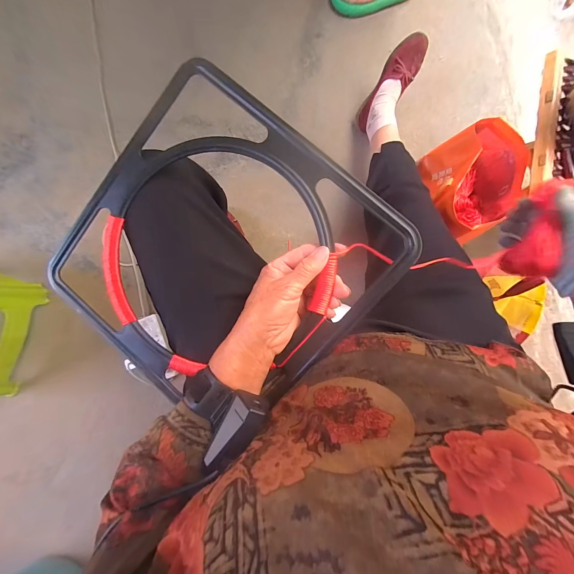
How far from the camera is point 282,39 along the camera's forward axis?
89.4 centimetres

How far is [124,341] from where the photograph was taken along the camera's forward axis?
0.348 meters

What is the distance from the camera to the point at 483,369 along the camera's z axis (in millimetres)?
261

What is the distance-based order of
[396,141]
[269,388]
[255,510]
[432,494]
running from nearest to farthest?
[432,494]
[255,510]
[269,388]
[396,141]

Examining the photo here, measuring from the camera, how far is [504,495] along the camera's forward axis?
0.460 ft

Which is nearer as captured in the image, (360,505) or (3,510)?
(360,505)

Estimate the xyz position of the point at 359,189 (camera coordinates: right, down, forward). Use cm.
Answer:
(7.4, -10.0, 28.7)

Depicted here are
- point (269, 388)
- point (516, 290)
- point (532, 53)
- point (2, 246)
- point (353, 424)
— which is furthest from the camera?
point (2, 246)

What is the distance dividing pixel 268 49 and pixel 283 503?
1.129 metres

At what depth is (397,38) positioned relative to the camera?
90.4cm

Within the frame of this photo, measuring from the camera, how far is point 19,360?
0.898m

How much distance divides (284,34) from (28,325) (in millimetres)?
1228

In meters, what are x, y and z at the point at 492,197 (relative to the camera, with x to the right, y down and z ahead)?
(0.498, -0.216, 0.681)

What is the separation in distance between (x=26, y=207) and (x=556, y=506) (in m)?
1.334

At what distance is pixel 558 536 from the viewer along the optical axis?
0.413ft

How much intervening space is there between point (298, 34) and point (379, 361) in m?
1.097

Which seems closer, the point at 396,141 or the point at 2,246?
the point at 396,141

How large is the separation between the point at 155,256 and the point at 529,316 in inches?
27.61

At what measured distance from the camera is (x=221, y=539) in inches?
6.65

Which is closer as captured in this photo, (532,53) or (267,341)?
(267,341)

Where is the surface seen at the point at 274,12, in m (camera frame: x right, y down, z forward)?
(-0.042, -0.893, 0.915)

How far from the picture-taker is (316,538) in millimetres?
145

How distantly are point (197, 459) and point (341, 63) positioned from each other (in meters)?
1.113
